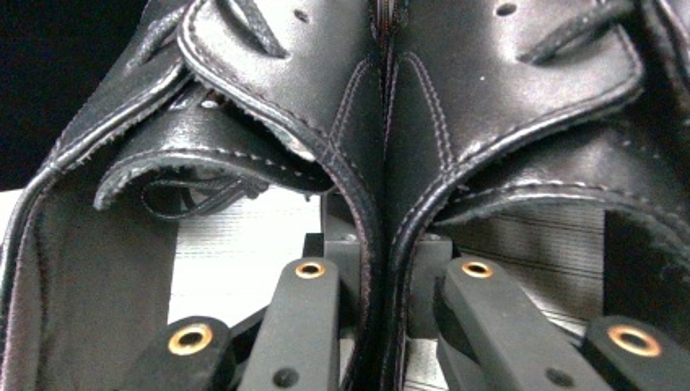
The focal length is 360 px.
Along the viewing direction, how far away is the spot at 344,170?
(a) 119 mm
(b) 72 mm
(b)
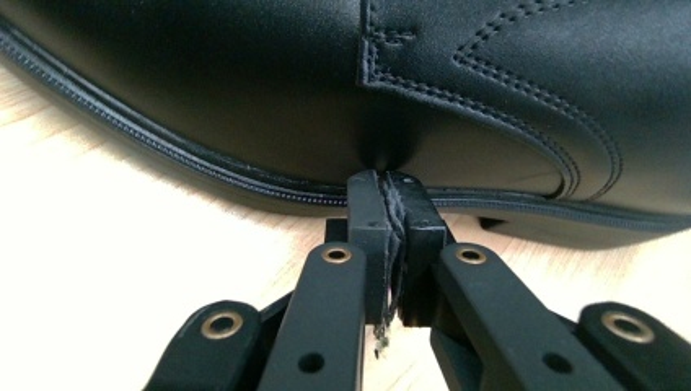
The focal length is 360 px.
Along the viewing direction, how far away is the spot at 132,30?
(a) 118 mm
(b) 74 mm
(b)
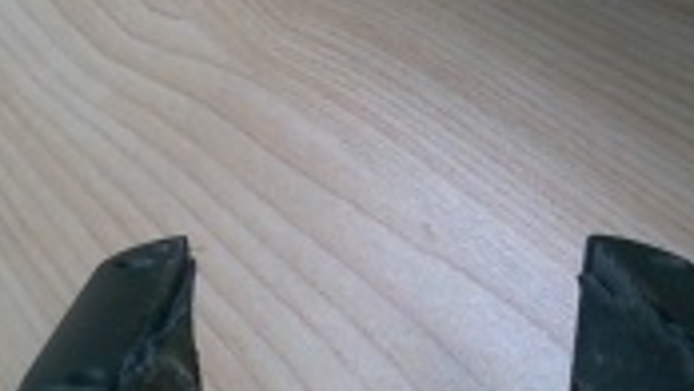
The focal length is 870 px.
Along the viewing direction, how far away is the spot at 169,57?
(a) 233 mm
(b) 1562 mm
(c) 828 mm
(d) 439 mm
(a)
